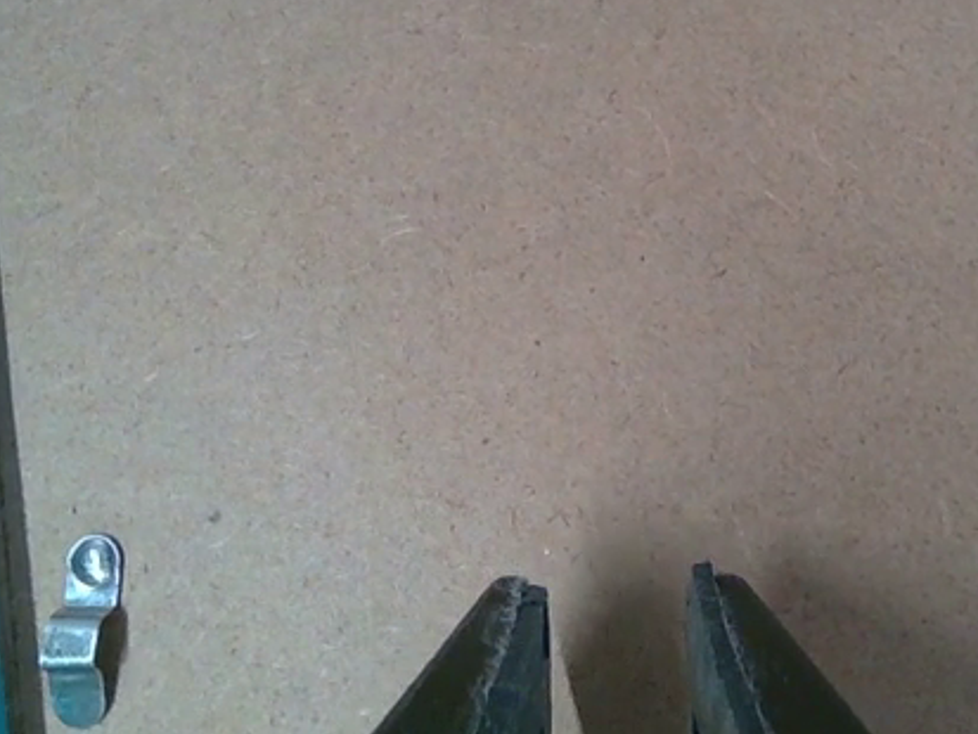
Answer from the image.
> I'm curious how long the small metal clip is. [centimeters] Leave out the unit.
2.3
